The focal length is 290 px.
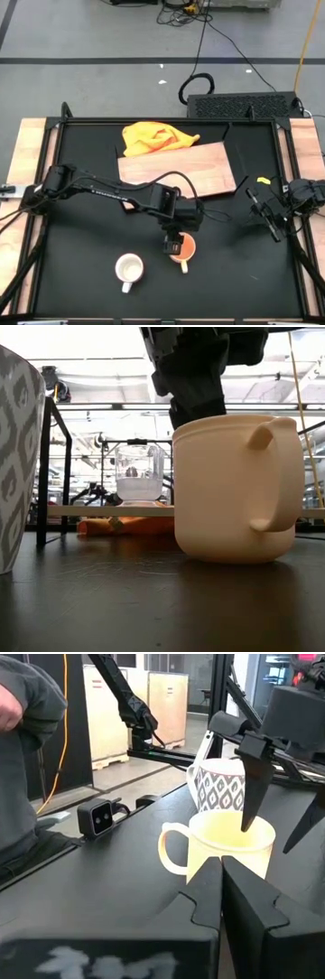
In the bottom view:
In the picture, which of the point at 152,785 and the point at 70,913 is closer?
the point at 70,913

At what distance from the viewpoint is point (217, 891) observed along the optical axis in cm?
7.4

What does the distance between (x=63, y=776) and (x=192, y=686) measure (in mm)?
2543

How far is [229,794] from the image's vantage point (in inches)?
16.23

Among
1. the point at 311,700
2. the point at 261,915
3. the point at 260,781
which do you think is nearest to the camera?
the point at 261,915

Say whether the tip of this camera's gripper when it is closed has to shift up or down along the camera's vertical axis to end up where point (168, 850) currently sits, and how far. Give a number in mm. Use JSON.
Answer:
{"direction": "down", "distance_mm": 29}

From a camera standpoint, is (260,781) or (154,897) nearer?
(260,781)

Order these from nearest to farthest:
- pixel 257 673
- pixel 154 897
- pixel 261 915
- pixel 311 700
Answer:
pixel 261 915 → pixel 311 700 → pixel 154 897 → pixel 257 673

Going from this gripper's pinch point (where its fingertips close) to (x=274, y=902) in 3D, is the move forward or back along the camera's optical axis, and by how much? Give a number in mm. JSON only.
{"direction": "back", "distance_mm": 41}

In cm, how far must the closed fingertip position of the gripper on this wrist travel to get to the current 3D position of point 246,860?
16.2

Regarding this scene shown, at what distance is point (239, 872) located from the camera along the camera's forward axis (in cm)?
8.7

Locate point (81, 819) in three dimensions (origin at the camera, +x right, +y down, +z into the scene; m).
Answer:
(-0.117, 0.005, 0.439)

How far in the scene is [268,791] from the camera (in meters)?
0.647

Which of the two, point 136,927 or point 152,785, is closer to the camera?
point 136,927

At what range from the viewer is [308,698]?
0.593 ft

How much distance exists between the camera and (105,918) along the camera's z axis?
0.987ft

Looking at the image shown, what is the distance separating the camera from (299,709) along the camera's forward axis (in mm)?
186

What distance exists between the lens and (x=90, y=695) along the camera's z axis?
11.235 ft

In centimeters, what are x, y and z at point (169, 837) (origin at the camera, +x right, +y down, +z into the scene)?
(1.2, 3.2, 45.8)

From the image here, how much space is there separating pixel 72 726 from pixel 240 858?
3.077 metres

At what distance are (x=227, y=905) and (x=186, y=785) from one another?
1.958ft

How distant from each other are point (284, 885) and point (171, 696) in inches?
166.59

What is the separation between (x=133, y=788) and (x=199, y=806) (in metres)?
2.953

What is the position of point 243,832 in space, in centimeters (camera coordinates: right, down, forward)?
(9.0, 1.8, 31.6)

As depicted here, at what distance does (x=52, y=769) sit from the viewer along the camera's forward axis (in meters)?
2.924

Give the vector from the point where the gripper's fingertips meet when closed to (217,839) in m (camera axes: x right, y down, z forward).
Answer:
(0.040, 0.006, 0.216)

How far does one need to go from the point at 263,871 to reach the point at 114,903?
16.2 cm
